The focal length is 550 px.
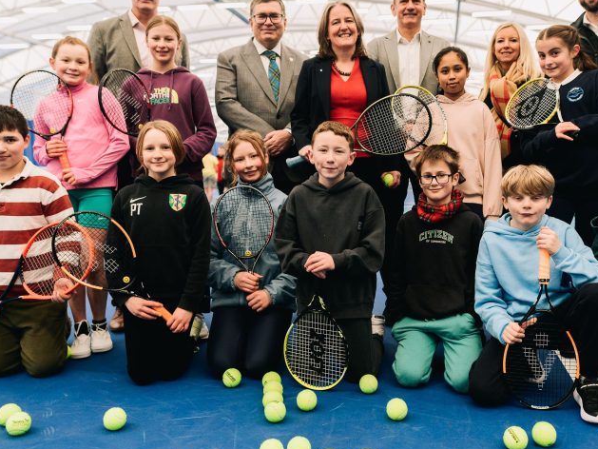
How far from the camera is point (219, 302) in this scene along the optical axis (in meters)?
3.58

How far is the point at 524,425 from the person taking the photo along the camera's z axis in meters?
2.52

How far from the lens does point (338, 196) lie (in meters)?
3.30

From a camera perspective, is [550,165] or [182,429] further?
[550,165]

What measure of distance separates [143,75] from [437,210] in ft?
7.33

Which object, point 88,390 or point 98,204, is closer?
point 88,390

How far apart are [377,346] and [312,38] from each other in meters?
27.6

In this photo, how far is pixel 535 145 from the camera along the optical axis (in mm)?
3157

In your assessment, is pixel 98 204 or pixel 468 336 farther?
pixel 98 204

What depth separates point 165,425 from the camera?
272 centimetres

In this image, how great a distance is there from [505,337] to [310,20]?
82.7ft

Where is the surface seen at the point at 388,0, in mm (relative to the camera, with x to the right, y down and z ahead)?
(3447, -8594, 20528)

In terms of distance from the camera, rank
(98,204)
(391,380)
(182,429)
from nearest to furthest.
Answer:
1. (182,429)
2. (391,380)
3. (98,204)

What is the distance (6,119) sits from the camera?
135 inches

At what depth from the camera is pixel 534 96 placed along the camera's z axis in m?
3.24

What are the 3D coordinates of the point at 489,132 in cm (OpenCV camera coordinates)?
(121, -58, 338)

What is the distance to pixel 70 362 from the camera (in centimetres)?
367

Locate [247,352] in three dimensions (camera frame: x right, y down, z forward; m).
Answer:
(-0.29, 0.74, 3.32)

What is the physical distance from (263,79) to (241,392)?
2.17 meters

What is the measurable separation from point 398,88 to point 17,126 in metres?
2.37

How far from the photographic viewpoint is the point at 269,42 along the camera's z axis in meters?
3.98

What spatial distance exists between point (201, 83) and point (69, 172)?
3.47ft

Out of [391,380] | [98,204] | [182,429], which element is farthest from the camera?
[98,204]
